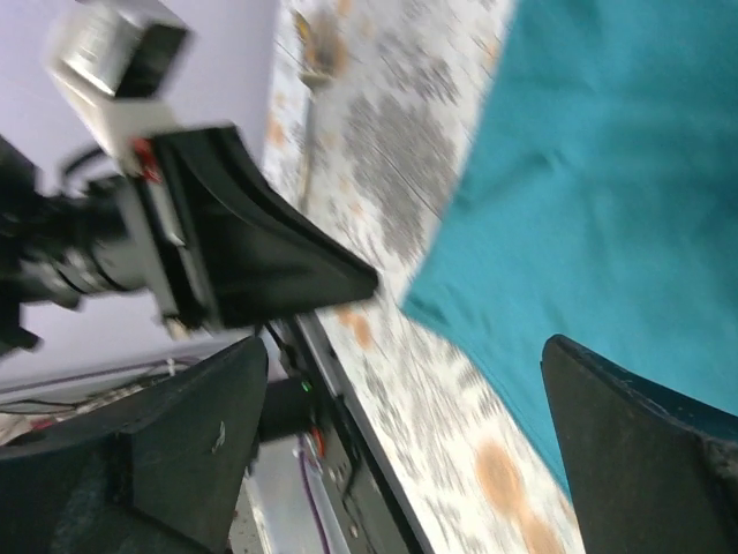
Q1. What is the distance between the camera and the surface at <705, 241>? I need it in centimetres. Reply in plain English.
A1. 15.8cm, roughly.

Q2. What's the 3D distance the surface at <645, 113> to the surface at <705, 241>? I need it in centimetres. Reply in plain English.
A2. 5.1cm

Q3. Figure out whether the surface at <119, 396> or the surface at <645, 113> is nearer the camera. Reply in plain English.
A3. The surface at <645, 113> sits closer.

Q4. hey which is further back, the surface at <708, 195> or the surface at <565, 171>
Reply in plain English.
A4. I think the surface at <565, 171>.

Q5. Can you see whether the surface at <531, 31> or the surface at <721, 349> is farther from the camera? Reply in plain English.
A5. The surface at <531, 31> is more distant.

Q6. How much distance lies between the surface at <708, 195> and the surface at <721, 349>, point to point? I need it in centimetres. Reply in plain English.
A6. Just about 5.1cm.

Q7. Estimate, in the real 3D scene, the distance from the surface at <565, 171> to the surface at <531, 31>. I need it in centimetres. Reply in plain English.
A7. 6.2cm

